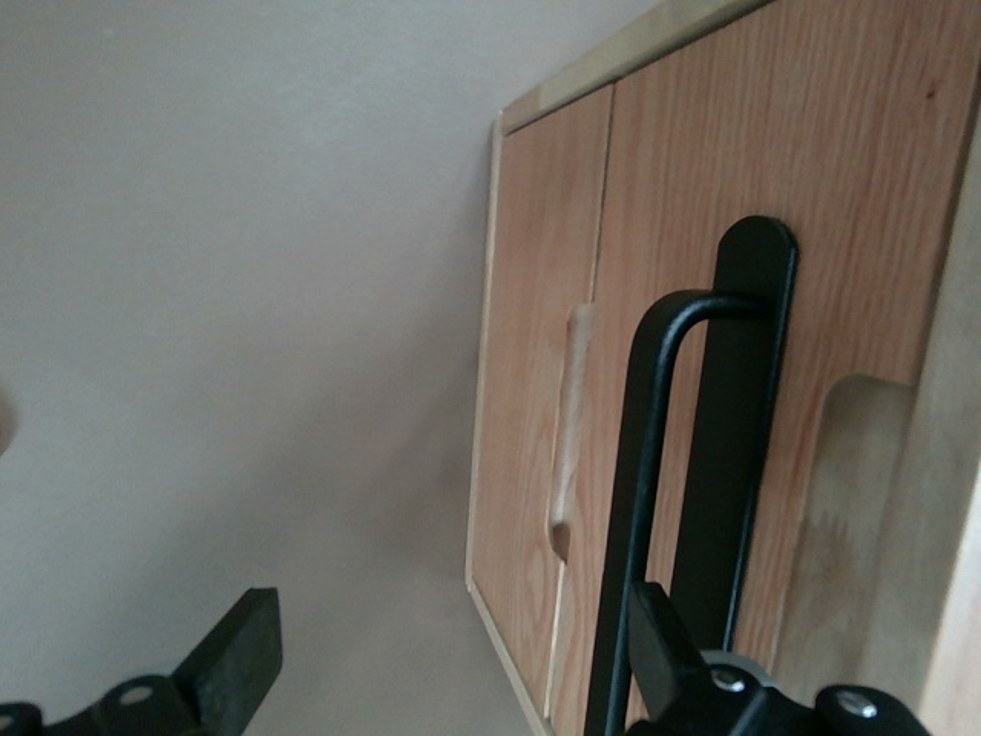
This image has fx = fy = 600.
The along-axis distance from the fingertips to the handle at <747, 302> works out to 0.6 centimetres.
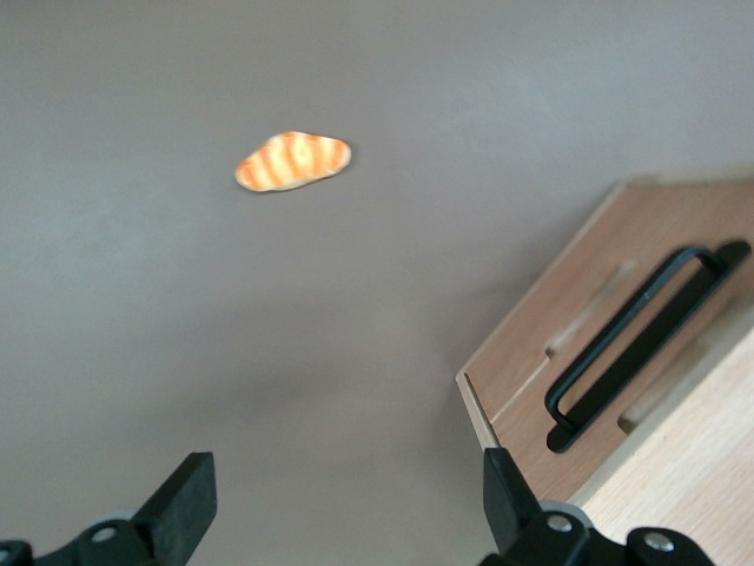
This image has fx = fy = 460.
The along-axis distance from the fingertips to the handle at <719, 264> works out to 16.8 centimetres.
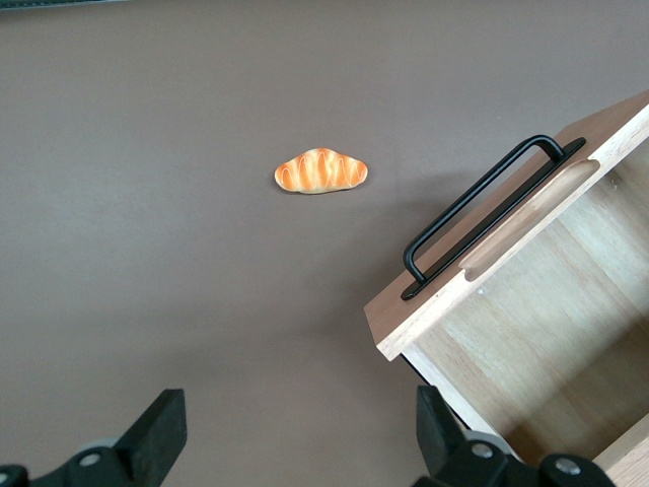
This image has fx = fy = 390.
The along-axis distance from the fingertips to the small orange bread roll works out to 41.4 centimetres.
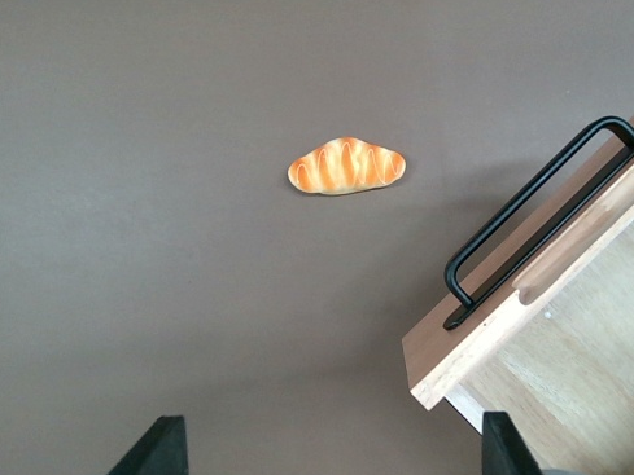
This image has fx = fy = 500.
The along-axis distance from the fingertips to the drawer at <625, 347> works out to 22.1 centimetres.
